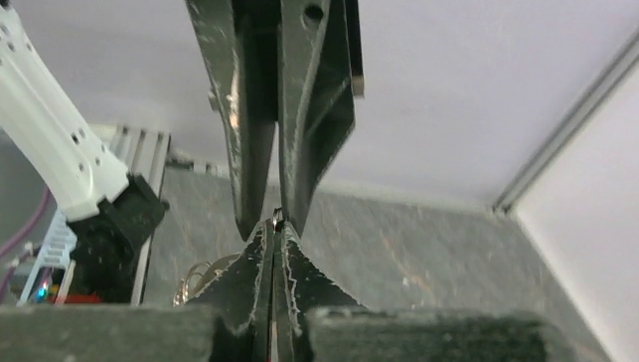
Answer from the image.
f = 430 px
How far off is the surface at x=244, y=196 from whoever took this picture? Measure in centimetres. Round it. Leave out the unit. 16
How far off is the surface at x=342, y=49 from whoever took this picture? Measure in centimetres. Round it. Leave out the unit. 19
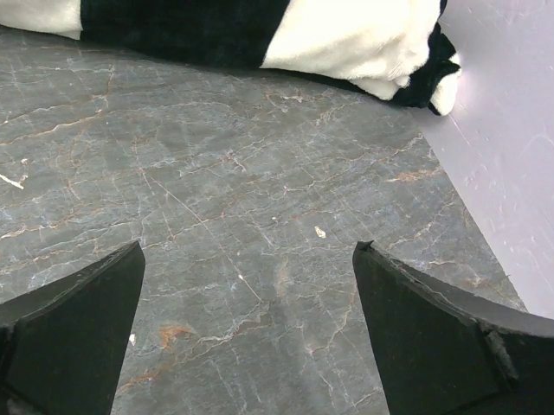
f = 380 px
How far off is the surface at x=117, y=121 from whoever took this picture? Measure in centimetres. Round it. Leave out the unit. 28
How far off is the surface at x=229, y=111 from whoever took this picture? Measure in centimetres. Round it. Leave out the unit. 32
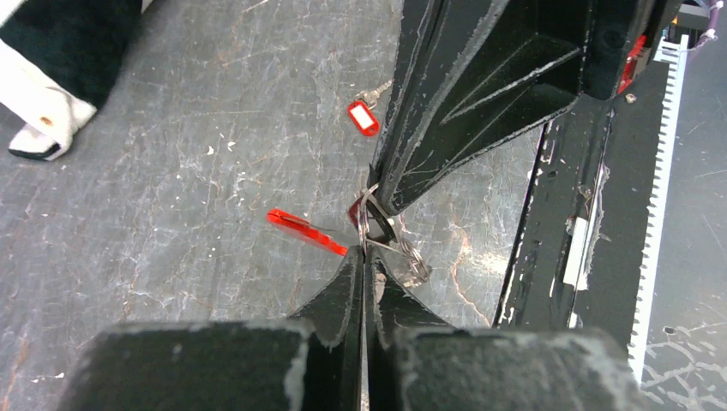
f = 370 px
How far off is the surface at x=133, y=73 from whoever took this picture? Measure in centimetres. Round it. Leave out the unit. 47
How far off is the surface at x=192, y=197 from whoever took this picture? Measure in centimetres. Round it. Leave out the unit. 41
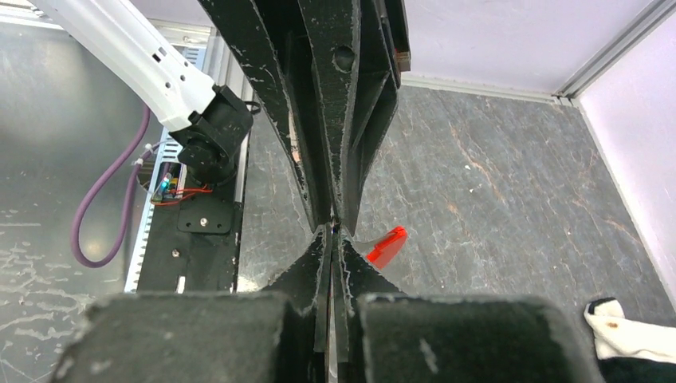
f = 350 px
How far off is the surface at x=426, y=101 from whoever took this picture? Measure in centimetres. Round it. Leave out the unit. 67
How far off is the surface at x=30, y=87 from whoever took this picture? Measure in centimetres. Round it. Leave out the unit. 51
